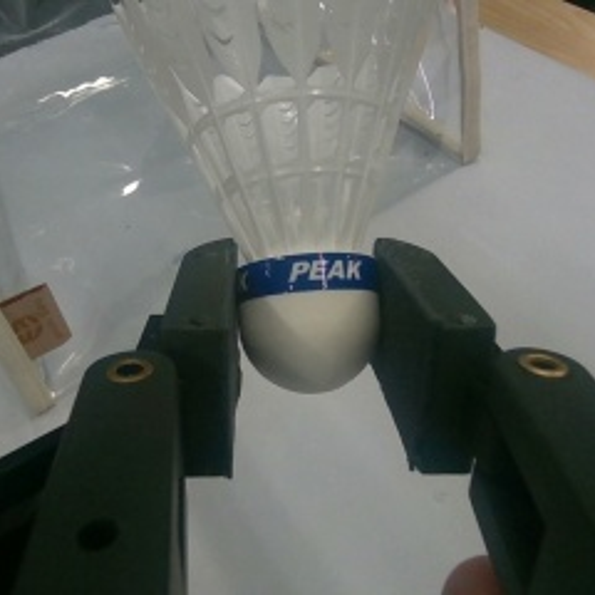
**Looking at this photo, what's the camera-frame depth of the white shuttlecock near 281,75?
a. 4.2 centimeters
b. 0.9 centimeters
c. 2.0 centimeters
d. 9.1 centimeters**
d. 9.1 centimeters

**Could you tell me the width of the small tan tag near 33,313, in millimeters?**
16 millimeters

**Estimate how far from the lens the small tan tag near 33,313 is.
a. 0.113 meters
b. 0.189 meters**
b. 0.189 meters

